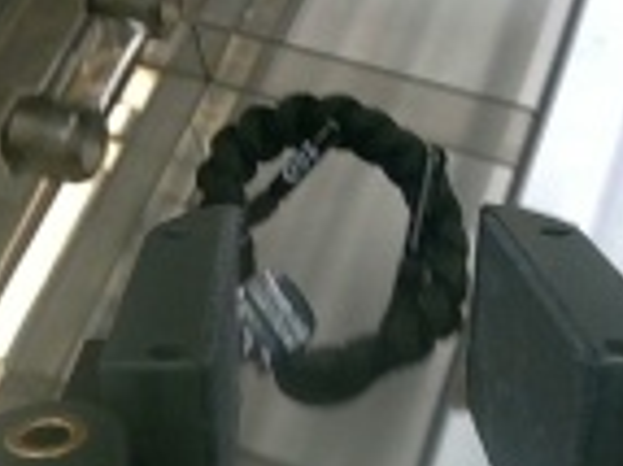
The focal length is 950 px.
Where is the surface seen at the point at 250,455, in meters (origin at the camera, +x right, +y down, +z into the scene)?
(-0.012, 0.045, 0.188)

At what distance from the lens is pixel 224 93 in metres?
0.215

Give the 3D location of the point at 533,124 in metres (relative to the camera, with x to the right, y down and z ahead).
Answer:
(0.051, -0.025, 0.221)

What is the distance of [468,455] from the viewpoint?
0.183m

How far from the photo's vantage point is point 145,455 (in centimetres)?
7.8

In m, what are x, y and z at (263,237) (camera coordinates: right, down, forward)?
(-0.011, 0.001, 0.214)

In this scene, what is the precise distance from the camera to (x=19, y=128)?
0.414 ft

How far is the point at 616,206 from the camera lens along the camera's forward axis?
0.207m

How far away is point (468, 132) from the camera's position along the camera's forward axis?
223mm

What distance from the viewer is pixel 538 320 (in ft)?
0.285

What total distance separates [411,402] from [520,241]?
0.098m

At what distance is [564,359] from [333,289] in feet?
0.415

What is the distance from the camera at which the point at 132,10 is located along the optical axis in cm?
13.5

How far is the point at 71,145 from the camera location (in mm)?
124
